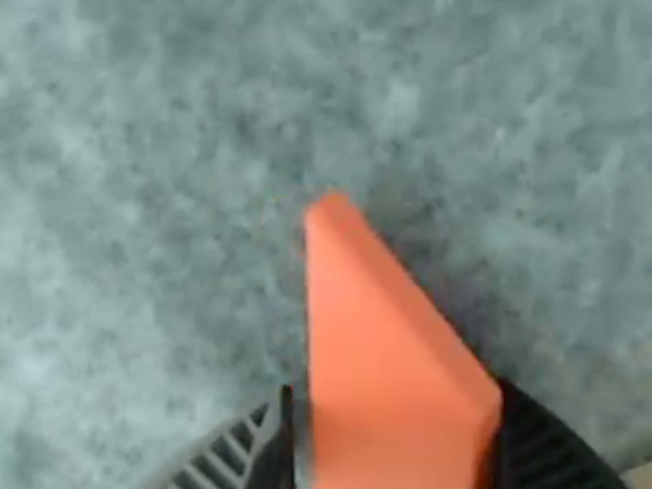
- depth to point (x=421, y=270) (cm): 11
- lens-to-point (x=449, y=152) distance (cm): 11
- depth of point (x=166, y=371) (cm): 12
